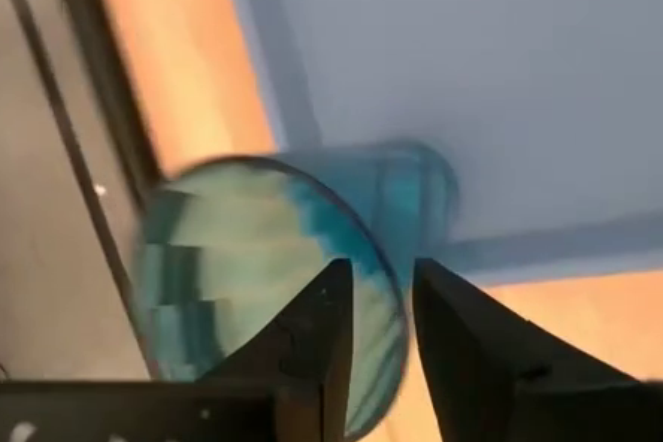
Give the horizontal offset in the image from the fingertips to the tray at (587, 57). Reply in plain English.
98 mm right.
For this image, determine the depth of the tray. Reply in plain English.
213 mm, roughly.
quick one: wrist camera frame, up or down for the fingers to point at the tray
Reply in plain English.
The answer is up.
